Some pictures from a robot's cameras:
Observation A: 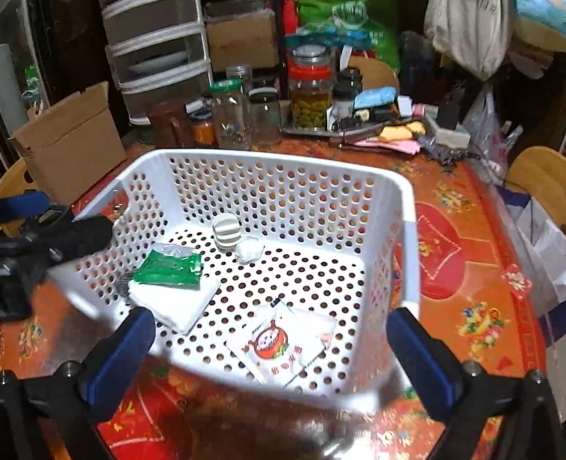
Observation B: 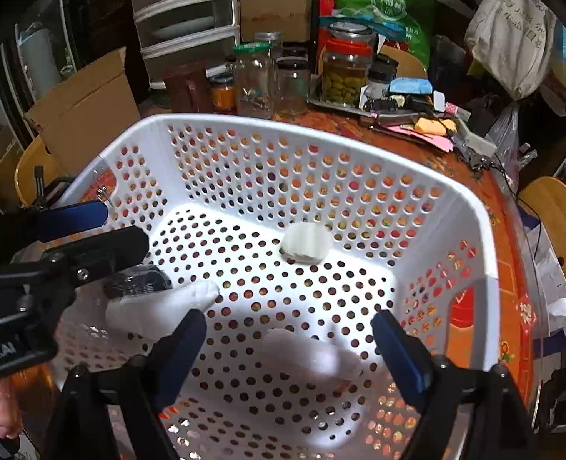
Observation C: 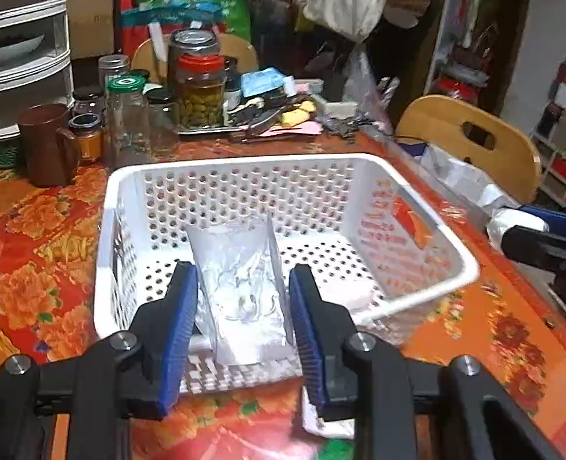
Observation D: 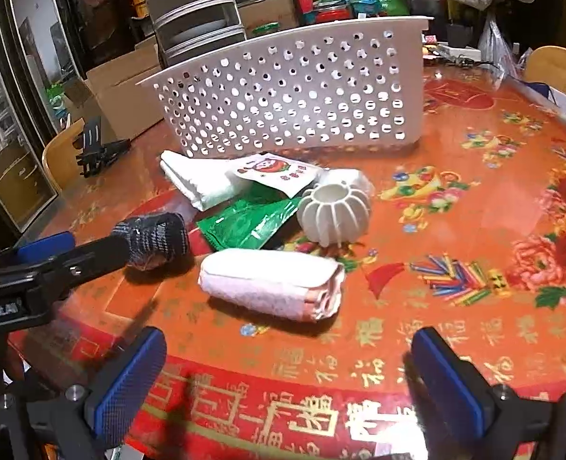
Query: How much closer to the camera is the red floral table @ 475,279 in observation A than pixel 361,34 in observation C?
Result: 0.535 meters.
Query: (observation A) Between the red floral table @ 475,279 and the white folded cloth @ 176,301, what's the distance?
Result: Roughly 0.359 meters.
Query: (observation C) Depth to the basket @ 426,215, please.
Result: Roughly 0.342 meters.
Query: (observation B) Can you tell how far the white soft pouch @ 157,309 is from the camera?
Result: Roughly 0.164 meters.
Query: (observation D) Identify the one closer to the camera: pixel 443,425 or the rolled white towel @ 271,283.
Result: Pixel 443,425.
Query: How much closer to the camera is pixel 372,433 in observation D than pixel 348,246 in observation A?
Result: 0.218 meters.
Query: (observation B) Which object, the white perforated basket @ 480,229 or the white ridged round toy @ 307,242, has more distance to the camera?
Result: The white ridged round toy.
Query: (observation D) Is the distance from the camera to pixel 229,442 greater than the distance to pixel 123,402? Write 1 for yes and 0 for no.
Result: 1
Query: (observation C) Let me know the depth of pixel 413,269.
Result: Roughly 0.364 meters.
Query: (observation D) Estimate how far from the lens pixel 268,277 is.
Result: Roughly 0.137 meters.
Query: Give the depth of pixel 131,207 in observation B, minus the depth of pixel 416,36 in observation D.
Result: 0.044 meters.
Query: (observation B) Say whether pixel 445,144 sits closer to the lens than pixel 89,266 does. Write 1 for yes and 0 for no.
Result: 0
